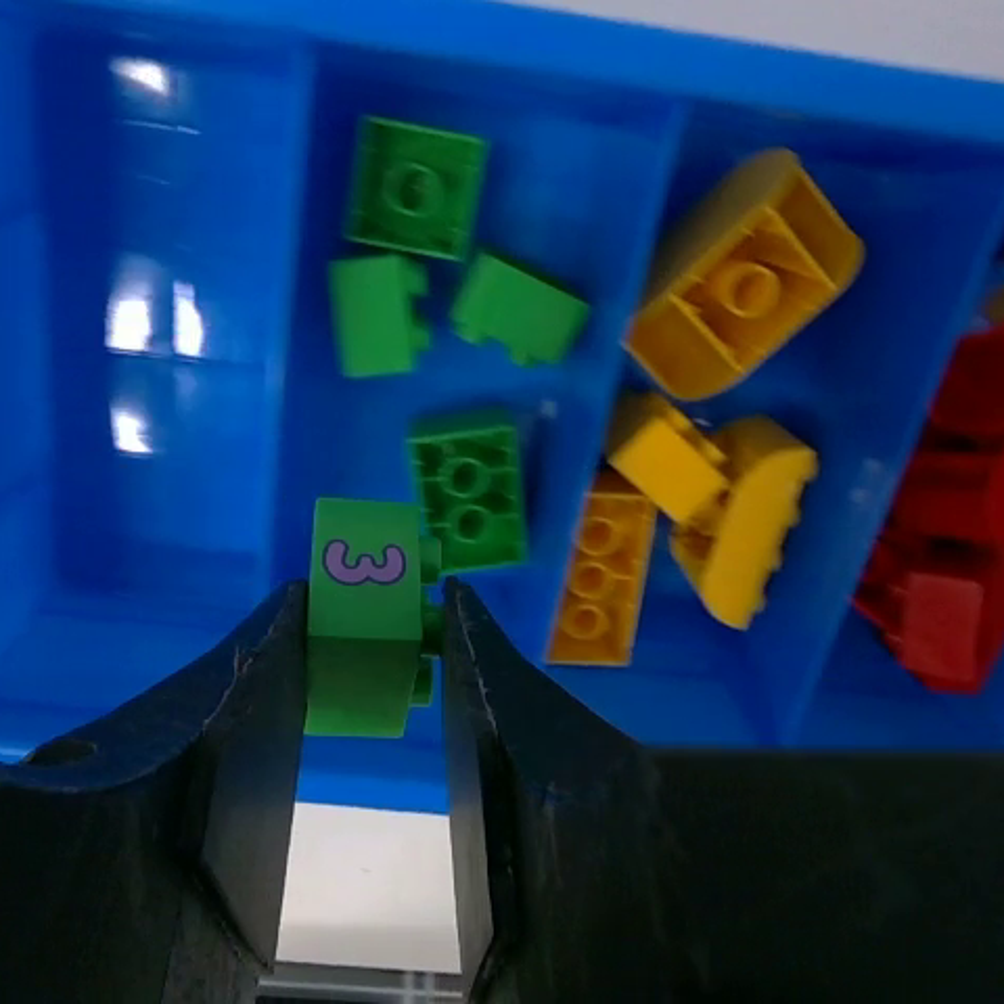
To slide the blue bin at (x=86, y=197) away from the centre of the photo, which side of it should I push, right or left?
Answer: right
To centre the blue bin at (x=86, y=197) in the shot, which way should the camera pan, left or right?
Answer: left
